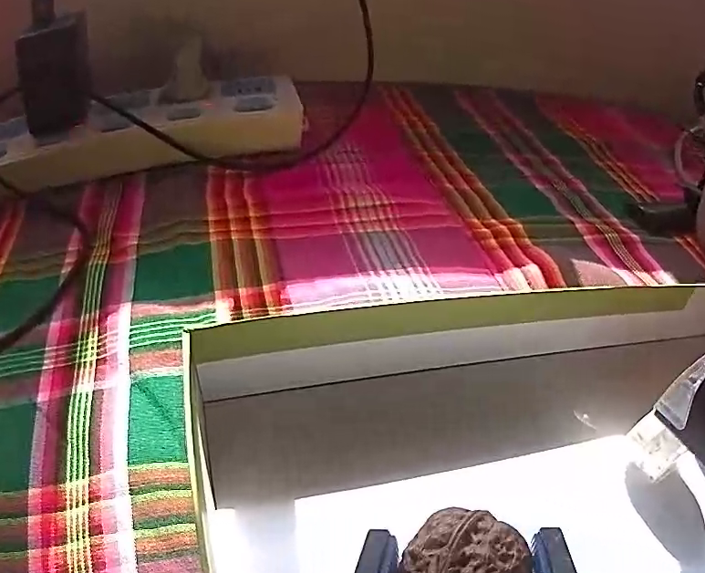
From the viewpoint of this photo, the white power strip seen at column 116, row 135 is 30 centimeters away.
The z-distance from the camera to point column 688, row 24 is 45 centimeters.
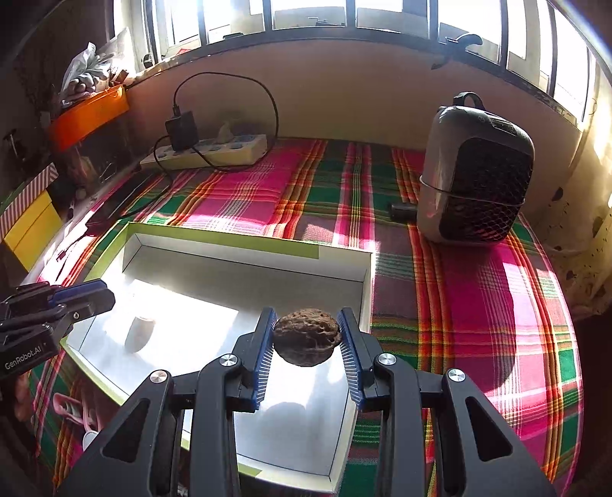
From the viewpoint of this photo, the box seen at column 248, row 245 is 18 centimeters away.
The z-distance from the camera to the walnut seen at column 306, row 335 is 10 centimeters.
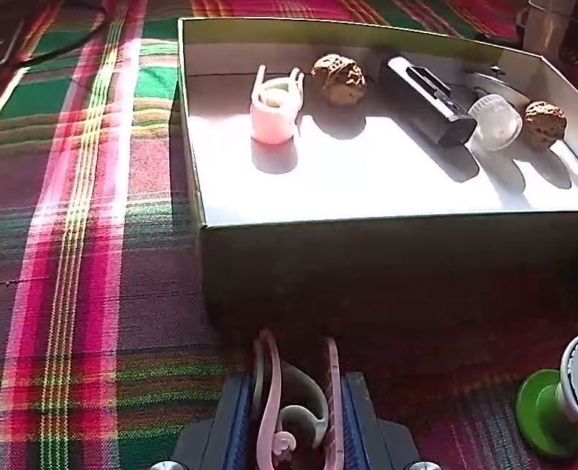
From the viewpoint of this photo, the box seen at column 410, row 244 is 14 centimeters away.
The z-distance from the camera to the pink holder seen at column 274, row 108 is 19 centimeters.
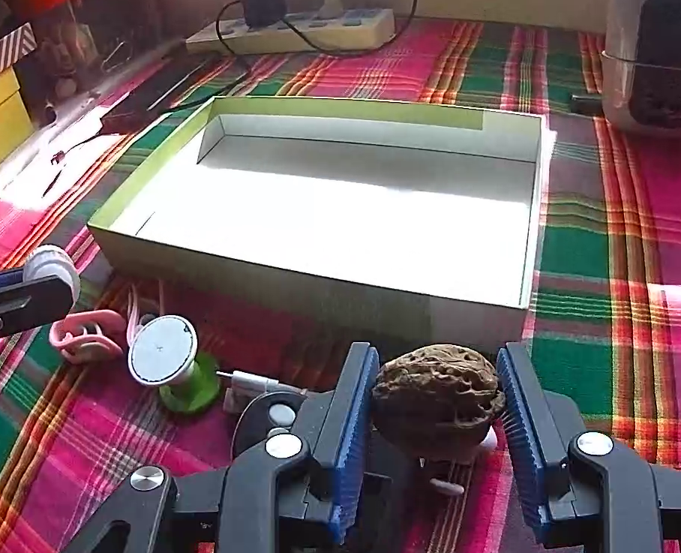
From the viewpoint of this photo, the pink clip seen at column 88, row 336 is 21 centimeters away.
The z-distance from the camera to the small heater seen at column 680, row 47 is 21 centimeters.
